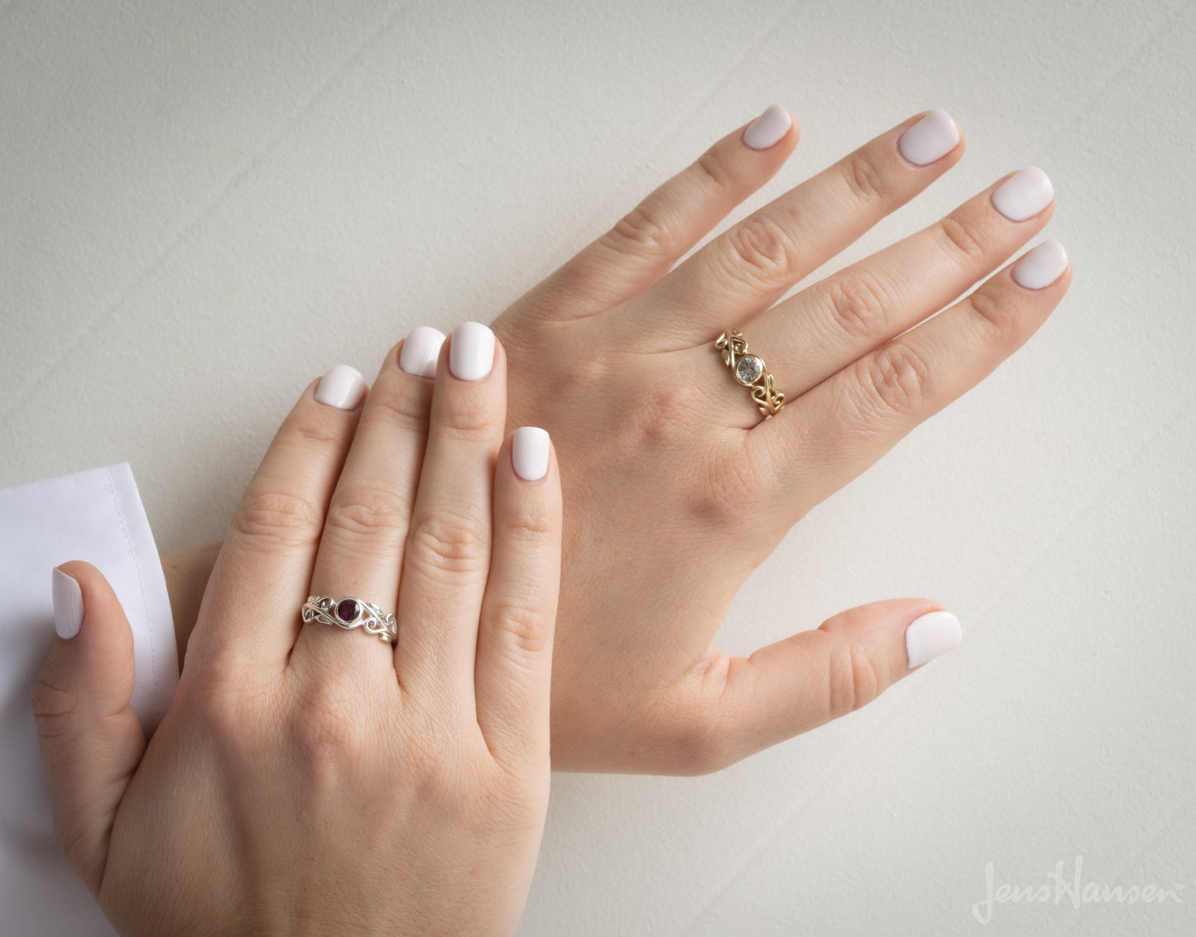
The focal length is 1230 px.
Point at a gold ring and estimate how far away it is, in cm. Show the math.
Pixel: (750, 372)
Opposite edges: (722, 333), (779, 412)
Apparent size = sqrt((779 - 722)**2 + (412 - 333)**2) = 97 px
True size ~ 1.9 cm
Depth = focal length * true size / apparent size = 1230 * 1.9 / 97 = 24.1 cm
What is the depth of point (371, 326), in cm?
27.1
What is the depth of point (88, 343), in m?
0.269
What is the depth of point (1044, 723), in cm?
26.9
